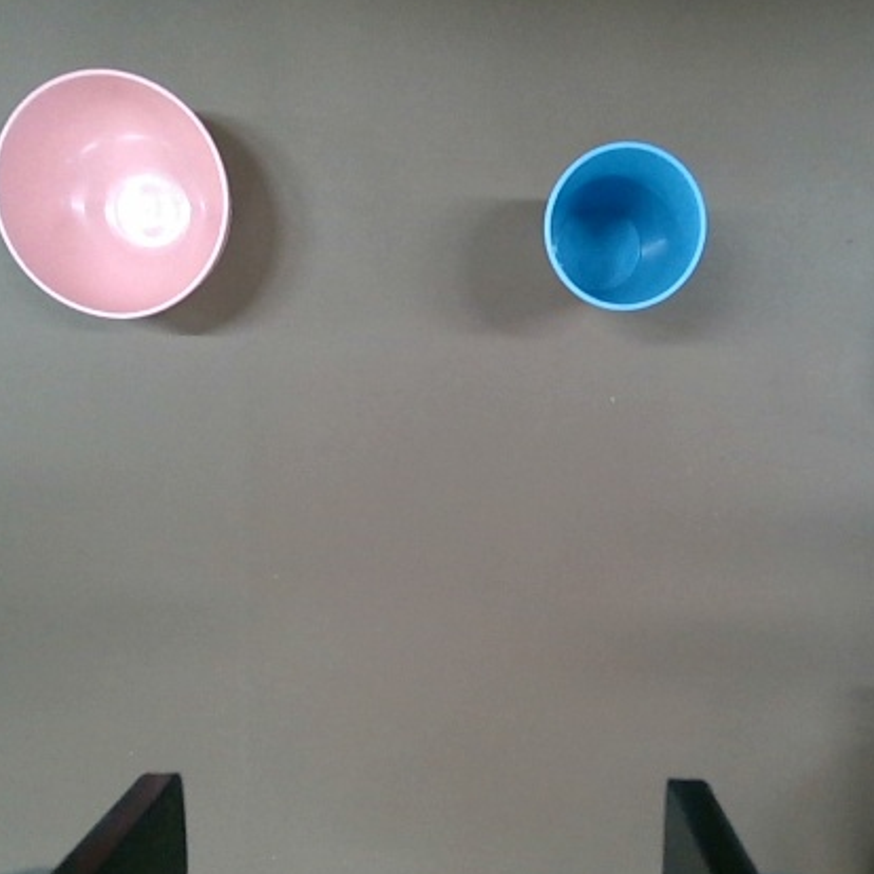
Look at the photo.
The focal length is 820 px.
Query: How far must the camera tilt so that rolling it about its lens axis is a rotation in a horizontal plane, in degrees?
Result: 8 deg.
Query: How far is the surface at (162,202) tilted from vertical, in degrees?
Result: 86 deg.
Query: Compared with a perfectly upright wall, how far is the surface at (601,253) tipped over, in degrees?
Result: 86 deg.
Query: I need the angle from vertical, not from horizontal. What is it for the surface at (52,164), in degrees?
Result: 40 deg.
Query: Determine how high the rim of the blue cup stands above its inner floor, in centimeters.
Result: 10.0 cm.
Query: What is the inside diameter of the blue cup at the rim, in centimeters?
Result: 7.5 cm.
